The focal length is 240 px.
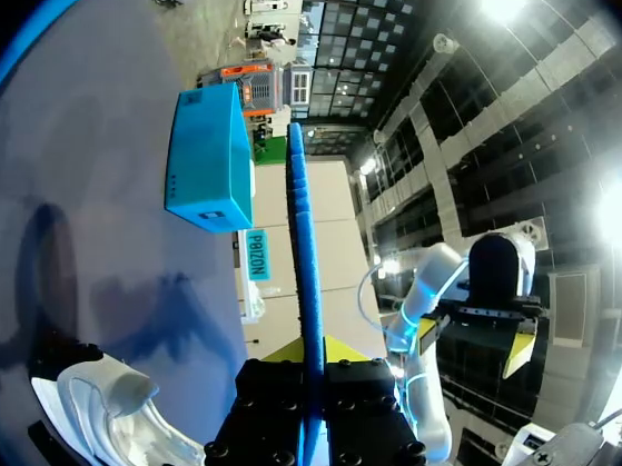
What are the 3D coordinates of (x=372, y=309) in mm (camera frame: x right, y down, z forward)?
(636, 796, 2299)

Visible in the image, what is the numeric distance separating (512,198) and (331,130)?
20.155 ft

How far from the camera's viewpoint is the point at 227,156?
16.56 inches

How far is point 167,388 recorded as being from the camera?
0.890ft

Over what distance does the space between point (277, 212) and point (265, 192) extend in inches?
11.92

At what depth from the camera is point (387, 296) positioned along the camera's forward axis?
21.053 ft

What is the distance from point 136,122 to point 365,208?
23.898 feet

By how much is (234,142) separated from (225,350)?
692mm

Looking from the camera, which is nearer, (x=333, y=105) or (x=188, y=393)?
(x=188, y=393)

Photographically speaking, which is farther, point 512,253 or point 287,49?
point 287,49

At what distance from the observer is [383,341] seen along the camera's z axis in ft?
7.088

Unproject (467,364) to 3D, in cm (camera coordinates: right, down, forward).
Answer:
(366.3, 301.3, 394.4)

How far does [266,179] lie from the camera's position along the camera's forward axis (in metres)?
2.782

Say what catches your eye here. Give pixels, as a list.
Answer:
- insole (303, 254)
- shoe (120, 420)

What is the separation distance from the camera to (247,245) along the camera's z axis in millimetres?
1838

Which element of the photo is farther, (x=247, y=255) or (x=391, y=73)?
(x=391, y=73)

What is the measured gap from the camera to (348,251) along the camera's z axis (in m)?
2.530

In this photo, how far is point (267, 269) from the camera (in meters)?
1.836
